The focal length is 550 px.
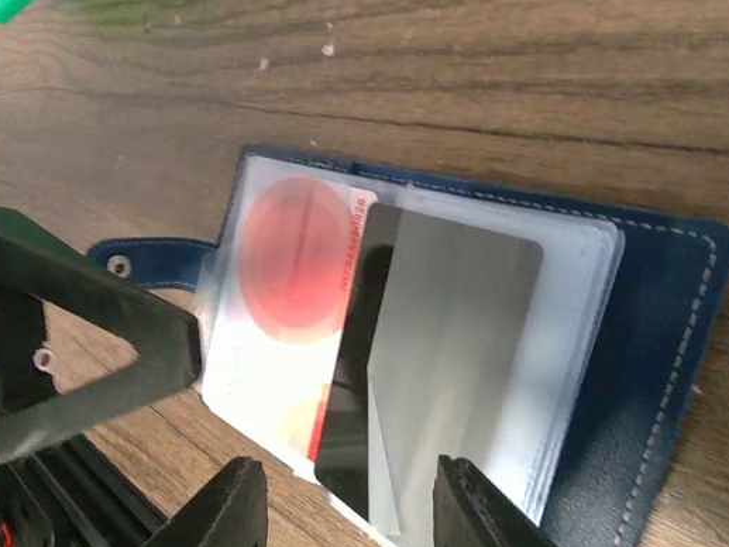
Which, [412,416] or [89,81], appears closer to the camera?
[412,416]

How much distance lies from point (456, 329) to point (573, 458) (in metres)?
0.039

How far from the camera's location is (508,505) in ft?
0.242

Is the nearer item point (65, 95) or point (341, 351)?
point (341, 351)

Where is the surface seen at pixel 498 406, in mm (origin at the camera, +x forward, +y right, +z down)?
(127, 31, 31)

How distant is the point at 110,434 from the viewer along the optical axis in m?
0.274

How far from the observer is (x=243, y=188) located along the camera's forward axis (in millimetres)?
188

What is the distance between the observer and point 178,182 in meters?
0.238

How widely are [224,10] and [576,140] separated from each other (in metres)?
0.156

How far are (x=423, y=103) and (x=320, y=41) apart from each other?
5.0cm

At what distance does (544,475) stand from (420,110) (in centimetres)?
10.1

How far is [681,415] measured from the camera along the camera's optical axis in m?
0.113

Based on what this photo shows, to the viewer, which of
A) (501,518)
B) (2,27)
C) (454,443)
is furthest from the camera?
(2,27)

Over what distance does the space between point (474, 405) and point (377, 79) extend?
0.100 metres

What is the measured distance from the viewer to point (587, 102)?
13.0 centimetres

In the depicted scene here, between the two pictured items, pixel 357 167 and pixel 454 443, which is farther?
pixel 357 167

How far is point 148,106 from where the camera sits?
0.839 ft

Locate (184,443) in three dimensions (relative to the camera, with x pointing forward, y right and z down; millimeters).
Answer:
(231, -78, 73)

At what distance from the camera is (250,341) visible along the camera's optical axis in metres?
0.185

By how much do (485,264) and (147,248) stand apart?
117 millimetres

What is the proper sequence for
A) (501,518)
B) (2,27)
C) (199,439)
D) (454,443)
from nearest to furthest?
(501,518), (454,443), (199,439), (2,27)

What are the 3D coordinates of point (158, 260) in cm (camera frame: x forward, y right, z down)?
(18.9, -7.2, -0.5)

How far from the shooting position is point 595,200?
0.128 meters
